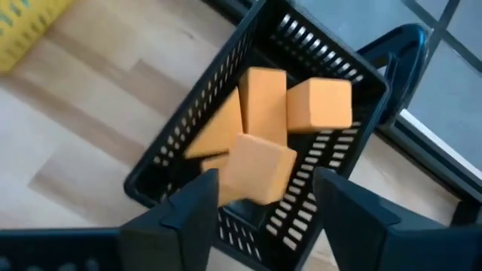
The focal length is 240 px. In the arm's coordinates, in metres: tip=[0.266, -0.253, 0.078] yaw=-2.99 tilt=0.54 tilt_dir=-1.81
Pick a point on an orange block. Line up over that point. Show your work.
Orange block: at (256, 169)
Spot straight below the gripper: (254, 176)
Offset right in the image: about 0.001 m
Offset up in the image: about 0.003 m
Image right, in the arm's axes = (cos(yaw), sin(yaw)) = (cos(-2.99), sin(-2.99)) = (-0.989, -0.151)
Image up, in the arm's axes = (-sin(yaw), cos(yaw)) = (0.151, -0.989)
Move = offset right * image right + offset up * image up = 0.001 * (-0.989, -0.151) + 0.003 * (0.151, -0.989) = (-0.001, -0.003) m
Goal = tip + move = (0.266, -0.253) + (-0.001, -0.003) = (0.265, -0.256) m
Length of the move = sqrt((-0.001)^2 + (-0.003)^2) = 0.003 m
Lined up before the move (within 0.02 m)? 0.003 < 0.02, so yes
